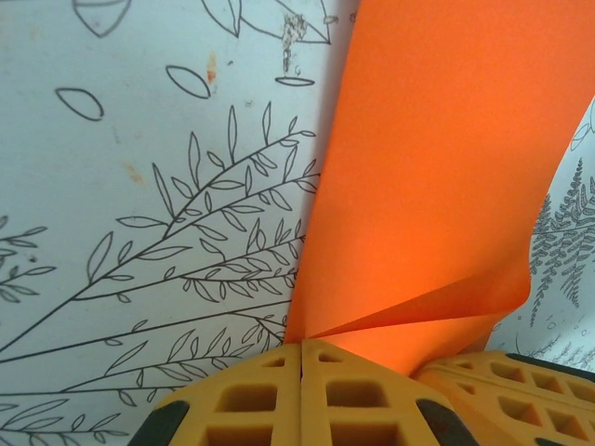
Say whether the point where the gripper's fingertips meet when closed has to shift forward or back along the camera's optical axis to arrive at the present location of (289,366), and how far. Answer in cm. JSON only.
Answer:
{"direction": "back", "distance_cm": 1.7}

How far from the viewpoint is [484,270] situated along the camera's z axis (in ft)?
0.40

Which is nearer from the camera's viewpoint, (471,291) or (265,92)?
(265,92)

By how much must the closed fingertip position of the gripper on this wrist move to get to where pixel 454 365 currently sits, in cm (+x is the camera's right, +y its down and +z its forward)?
(5.3, 1.4, 3.2)

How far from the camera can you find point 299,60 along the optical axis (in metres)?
0.07

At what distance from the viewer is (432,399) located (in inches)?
2.47

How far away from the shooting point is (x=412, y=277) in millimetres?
103

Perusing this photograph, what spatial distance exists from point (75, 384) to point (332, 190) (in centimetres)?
6.2

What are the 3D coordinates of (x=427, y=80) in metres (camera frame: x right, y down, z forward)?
(0.028, -0.030, 0.077)

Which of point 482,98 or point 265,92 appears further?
point 482,98

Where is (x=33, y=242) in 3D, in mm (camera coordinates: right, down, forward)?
(-39, 3, 55)

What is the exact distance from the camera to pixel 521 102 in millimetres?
95

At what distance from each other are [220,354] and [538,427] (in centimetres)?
9.0

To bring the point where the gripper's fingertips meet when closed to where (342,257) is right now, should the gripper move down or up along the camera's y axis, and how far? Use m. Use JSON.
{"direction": "up", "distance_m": 0.027}

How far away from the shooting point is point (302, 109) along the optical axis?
69 millimetres

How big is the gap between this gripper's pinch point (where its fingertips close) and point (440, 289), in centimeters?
5.0

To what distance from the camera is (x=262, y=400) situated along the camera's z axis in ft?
0.24

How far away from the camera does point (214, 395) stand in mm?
66

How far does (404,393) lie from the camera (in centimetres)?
6.5

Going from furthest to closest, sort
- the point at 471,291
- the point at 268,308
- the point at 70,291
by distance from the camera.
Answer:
the point at 471,291 → the point at 268,308 → the point at 70,291

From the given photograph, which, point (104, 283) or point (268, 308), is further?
point (268, 308)

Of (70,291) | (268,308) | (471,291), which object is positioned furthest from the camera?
(471,291)

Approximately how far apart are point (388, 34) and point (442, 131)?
28 millimetres

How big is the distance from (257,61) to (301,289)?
49 millimetres

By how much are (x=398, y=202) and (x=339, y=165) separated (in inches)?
0.82

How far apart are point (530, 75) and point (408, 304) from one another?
69mm

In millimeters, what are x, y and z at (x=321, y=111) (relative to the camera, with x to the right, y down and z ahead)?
(5, -21, 71)
